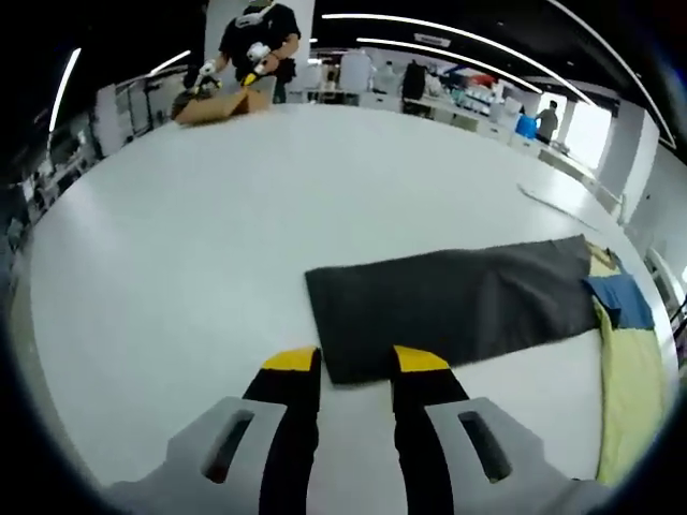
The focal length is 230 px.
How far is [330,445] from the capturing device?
0.309 feet

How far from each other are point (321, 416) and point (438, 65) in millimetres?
6459

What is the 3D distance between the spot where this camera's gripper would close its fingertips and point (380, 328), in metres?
0.027

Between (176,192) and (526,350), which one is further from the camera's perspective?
(176,192)

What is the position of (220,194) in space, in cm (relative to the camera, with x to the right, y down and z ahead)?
(-18.4, -8.1, 27.0)

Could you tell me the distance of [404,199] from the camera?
276mm

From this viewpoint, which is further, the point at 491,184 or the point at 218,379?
the point at 491,184

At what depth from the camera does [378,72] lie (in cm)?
168.7

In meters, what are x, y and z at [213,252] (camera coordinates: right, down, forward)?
(-0.140, -0.001, 0.196)

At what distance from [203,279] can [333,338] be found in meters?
0.132

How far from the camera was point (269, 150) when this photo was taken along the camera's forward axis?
1.275ft

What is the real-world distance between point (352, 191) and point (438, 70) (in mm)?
6192

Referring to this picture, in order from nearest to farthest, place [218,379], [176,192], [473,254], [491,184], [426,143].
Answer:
[218,379]
[473,254]
[176,192]
[491,184]
[426,143]

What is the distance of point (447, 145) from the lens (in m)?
0.508

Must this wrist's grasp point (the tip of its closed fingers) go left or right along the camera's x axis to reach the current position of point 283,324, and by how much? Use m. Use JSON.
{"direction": "left", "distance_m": 0.047}

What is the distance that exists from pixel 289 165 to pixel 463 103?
5699 millimetres

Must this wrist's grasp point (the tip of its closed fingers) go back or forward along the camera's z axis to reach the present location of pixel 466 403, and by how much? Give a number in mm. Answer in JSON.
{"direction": "back", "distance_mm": 66}

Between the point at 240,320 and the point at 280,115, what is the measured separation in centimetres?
74.3

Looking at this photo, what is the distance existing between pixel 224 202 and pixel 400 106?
217.0cm

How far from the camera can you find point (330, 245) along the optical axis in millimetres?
207

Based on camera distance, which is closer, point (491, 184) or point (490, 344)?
point (490, 344)

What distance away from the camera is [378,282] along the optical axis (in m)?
0.170

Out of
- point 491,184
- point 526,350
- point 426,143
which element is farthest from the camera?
point 426,143

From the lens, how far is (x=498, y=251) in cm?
20.0

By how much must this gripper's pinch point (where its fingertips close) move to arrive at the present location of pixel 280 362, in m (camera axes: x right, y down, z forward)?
(-0.031, -0.001, -0.032)

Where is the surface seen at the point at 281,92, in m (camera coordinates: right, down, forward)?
(-0.401, -0.896, 0.995)

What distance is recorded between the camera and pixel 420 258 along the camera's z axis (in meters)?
0.192
